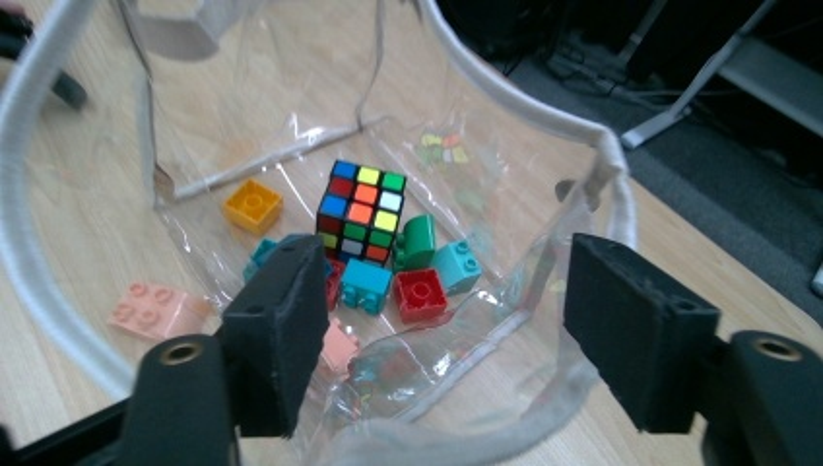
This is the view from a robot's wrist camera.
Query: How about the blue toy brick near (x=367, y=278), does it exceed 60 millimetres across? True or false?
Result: false
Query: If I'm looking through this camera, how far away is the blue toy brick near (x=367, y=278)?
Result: Maybe 29.0 centimetres.
